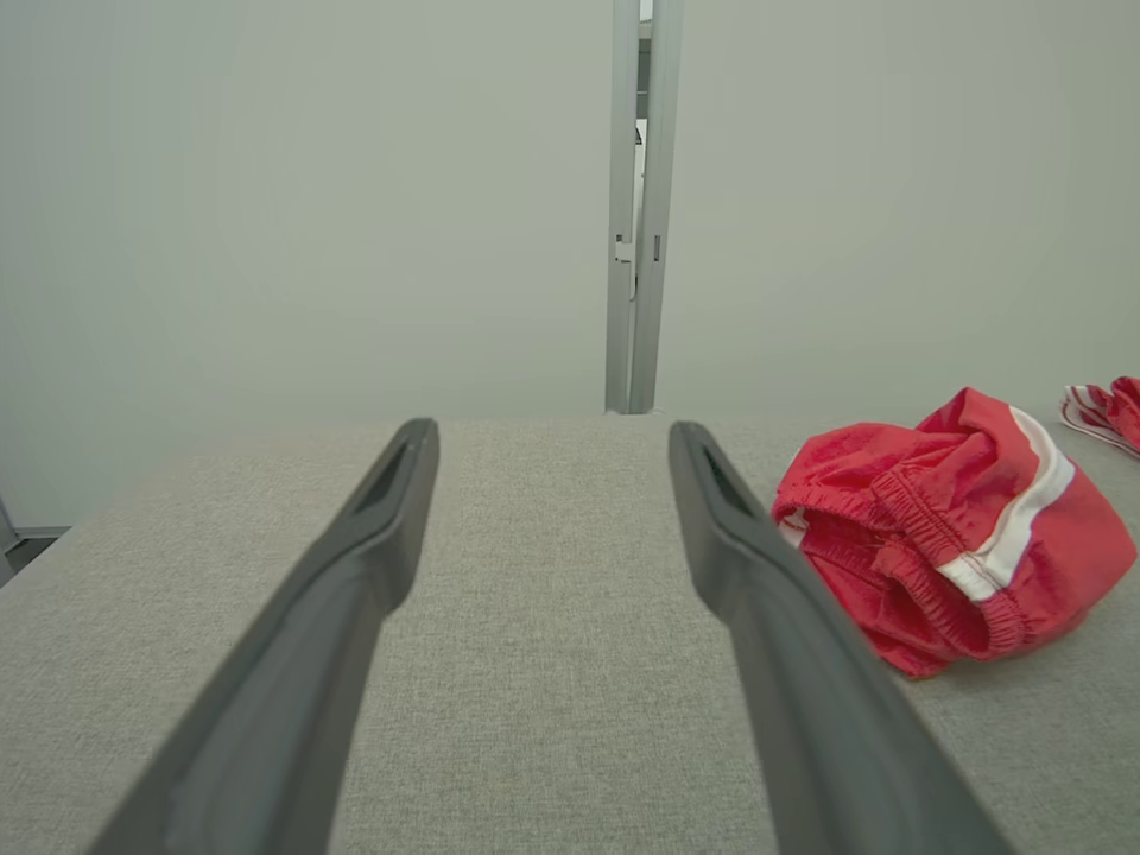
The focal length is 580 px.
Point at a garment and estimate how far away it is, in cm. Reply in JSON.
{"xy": [951, 533], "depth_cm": 25.8}
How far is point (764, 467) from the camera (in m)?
0.443
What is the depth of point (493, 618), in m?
0.310
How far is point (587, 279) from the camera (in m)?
0.821
